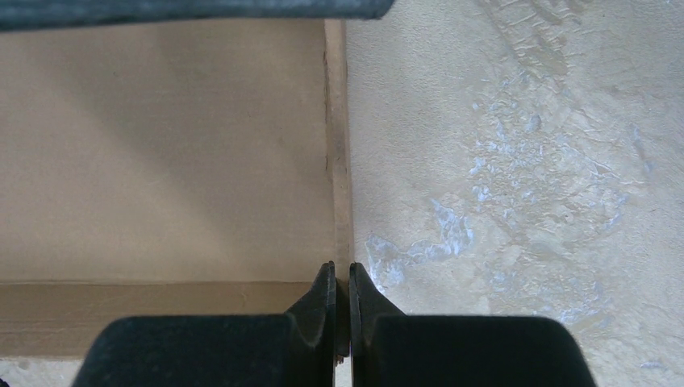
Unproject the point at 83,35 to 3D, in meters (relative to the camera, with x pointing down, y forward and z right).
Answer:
(-0.078, 0.166, -0.127)

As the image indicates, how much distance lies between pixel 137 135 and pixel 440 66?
0.154 metres

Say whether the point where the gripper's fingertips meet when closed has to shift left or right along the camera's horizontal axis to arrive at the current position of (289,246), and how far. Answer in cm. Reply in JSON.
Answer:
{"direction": "left", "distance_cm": 2.9}

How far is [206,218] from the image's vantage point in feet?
0.610

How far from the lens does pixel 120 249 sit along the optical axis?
0.194 metres

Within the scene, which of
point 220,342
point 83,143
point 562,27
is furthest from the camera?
point 83,143

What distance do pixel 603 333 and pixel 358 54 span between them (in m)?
0.194

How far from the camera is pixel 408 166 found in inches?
6.83

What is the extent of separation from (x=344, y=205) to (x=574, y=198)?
0.400 feet

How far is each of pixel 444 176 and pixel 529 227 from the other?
1.99 inches

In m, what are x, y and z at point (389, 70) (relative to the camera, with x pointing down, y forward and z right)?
(-0.060, 0.164, 0.019)

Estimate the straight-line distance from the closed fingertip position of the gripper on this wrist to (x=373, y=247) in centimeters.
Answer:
3.9

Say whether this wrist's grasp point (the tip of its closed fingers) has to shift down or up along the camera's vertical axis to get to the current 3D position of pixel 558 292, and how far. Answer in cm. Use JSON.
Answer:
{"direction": "down", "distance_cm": 2.3}

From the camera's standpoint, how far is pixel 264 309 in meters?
0.179

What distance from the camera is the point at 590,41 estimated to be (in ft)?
0.505

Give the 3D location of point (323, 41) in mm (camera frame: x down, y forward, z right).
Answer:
(-72, 160, -11)

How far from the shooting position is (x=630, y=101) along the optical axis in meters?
0.158

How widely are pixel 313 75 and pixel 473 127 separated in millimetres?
80

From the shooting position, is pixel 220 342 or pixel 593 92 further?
pixel 593 92

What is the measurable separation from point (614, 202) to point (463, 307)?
0.297 ft

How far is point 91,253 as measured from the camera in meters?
0.196

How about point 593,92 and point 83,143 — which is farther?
point 83,143

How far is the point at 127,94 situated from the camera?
0.172 m

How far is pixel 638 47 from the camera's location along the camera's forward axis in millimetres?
153

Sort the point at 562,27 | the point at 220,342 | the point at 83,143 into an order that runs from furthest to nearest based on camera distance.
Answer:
the point at 83,143, the point at 562,27, the point at 220,342

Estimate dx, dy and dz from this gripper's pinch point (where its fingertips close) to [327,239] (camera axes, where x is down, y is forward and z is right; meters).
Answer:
(-0.005, 0.036, -0.009)
